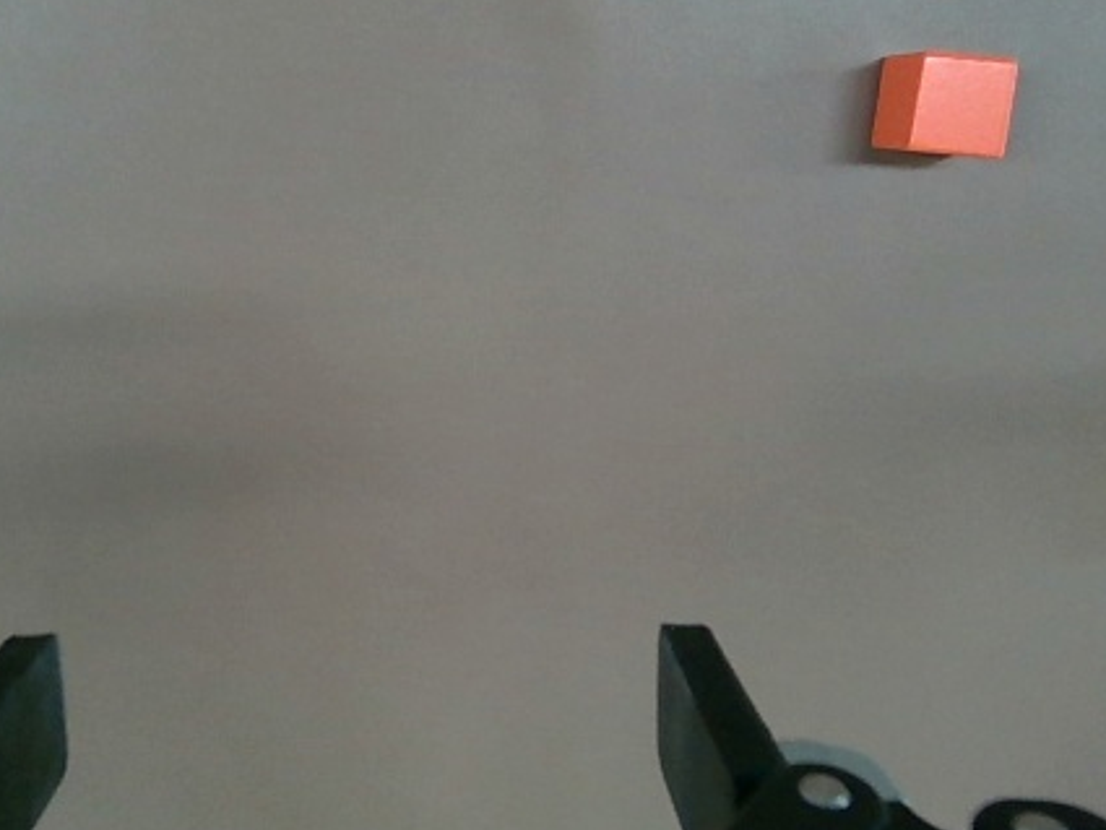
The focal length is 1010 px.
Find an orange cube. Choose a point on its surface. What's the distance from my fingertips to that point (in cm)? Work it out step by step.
Where the fingertips would meet: pixel (366, 647), depth ~ 16.4 cm
Orange cube: pixel (945, 100), depth ~ 49.9 cm
Forward = object depth - fingertip depth = 49.9 - 16.4 = 33.5 cm
Right of the fingertips ~ 26.7 cm
Down from the fingertips ~ -14.5 cm
Distance = sqrt(forward**2 + right**2 + down**2) = sqrt(33.5**2 + 26.7**2 + (-14.5)**2) = 45.2 cm
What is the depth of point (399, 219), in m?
0.557
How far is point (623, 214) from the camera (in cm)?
55.5
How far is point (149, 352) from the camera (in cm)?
57.0
